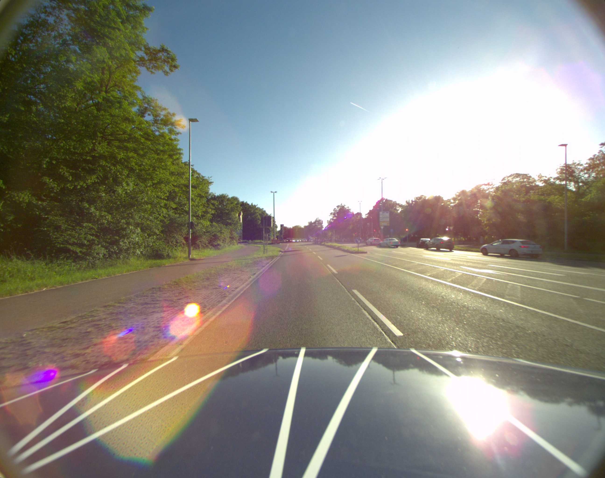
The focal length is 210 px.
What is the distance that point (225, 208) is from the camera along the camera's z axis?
29338mm

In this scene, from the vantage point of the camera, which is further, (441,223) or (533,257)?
(441,223)

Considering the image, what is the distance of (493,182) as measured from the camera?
71999 mm

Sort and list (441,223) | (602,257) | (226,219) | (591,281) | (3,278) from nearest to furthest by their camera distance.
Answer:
(3,278), (591,281), (602,257), (226,219), (441,223)

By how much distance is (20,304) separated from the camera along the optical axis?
17.6 ft

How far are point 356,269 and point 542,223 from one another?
107 feet

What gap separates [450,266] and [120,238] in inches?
646

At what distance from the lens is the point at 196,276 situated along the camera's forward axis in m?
9.72

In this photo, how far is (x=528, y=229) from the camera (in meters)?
29.3

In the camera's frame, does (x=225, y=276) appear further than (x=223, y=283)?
Yes

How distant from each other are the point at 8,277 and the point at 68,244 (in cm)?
234

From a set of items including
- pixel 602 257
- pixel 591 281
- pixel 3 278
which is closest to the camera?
pixel 3 278

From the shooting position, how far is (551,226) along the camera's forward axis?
86.3 ft

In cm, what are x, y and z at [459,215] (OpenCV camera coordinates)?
(5317, -874, 7279)

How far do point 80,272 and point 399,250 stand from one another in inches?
960

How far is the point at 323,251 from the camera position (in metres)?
24.5

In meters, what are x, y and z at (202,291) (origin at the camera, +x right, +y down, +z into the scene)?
(-3.44, 1.70, 7.23)

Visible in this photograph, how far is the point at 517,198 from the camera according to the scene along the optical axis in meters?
30.0

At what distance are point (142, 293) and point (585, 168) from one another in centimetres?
4809

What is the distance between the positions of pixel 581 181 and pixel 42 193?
5237 centimetres

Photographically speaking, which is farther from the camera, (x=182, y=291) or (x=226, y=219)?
(x=226, y=219)

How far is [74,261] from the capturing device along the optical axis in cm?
872

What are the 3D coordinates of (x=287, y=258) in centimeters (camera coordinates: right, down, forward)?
(-131, 143, 1741)
